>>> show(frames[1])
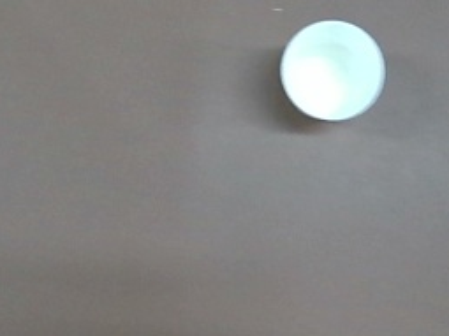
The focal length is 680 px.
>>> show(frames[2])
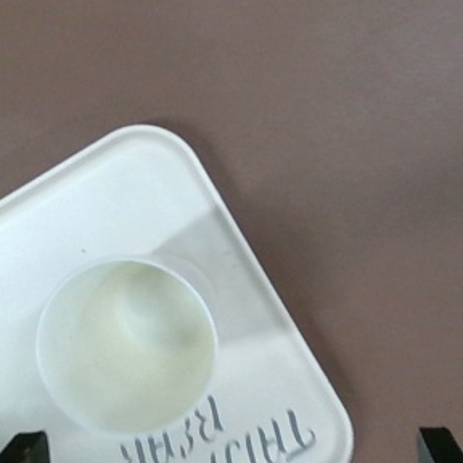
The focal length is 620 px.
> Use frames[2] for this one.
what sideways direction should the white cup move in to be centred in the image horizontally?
right
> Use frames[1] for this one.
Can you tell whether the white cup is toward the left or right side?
right
